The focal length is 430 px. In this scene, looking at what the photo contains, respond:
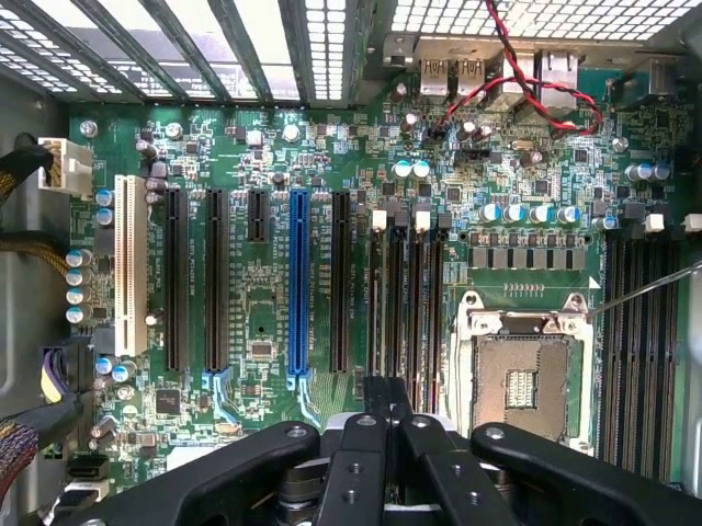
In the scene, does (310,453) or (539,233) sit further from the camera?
(539,233)

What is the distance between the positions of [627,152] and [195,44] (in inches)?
8.47

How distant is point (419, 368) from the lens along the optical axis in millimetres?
222

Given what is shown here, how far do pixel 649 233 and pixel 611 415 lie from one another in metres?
0.097

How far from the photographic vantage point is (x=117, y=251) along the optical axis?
0.200m

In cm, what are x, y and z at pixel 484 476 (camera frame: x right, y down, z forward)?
(2.6, 4.1, 8.3)

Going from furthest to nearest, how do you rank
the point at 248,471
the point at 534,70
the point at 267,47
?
the point at 534,70 > the point at 267,47 > the point at 248,471

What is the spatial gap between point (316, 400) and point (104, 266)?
0.126m

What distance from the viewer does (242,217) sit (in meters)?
0.218

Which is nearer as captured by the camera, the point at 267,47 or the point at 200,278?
the point at 267,47

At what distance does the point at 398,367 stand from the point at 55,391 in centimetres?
15.4

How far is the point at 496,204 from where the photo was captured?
0.222 metres

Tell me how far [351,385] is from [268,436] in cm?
12.5

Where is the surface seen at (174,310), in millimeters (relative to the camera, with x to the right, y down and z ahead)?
(-86, 21, 211)

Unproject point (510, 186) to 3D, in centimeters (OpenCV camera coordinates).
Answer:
(8.3, -4.2, 22.3)

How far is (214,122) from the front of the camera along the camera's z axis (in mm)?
216

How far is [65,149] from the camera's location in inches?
7.50

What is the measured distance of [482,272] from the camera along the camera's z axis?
0.733ft

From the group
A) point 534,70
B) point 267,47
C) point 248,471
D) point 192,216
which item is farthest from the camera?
point 192,216

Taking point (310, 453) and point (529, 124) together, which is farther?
point (529, 124)

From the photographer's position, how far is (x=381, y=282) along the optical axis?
0.220 m

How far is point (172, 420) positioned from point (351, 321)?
105 mm

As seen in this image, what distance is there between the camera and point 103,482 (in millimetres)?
216
